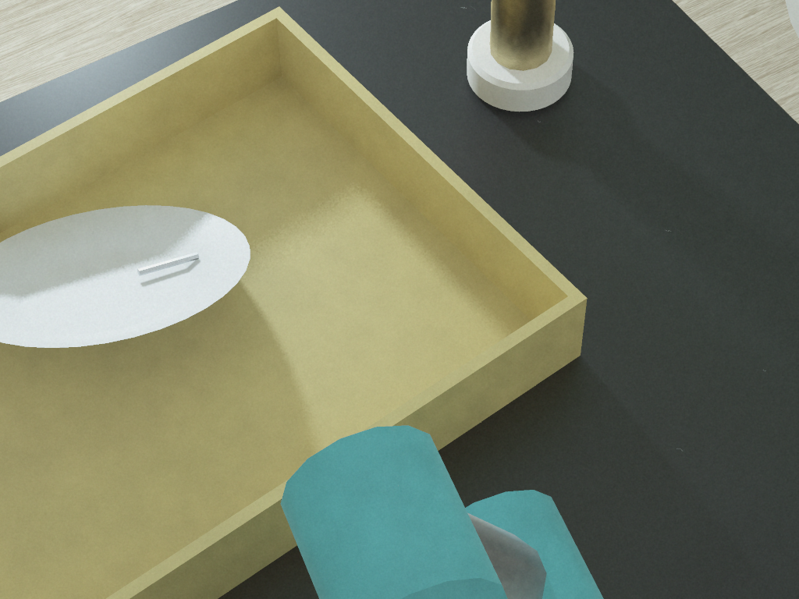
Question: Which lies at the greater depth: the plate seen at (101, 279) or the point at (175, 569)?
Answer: the plate seen at (101, 279)

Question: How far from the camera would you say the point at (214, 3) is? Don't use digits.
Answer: two hundred sixty-nine centimetres

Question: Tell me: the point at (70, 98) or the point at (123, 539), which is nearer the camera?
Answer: the point at (123, 539)

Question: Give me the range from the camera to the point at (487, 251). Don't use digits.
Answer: one hundred forty-six centimetres

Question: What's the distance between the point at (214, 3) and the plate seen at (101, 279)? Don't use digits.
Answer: one hundred thirty centimetres

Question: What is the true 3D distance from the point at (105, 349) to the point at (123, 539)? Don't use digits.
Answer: seventeen centimetres

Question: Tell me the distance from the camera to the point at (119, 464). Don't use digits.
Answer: one hundred thirty-nine centimetres

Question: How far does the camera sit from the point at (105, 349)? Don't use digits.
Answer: one hundred forty-five centimetres

